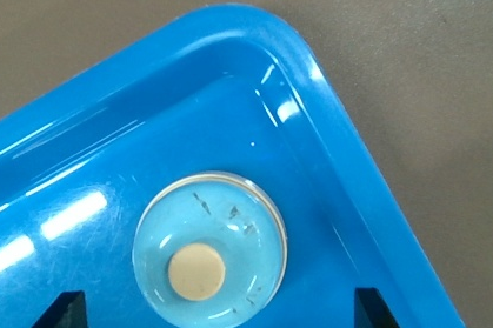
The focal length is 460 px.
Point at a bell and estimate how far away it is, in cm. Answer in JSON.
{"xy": [208, 249], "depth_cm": 16.3}
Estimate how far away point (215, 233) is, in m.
0.17
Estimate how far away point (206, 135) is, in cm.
20.4
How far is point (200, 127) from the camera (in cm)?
20.5
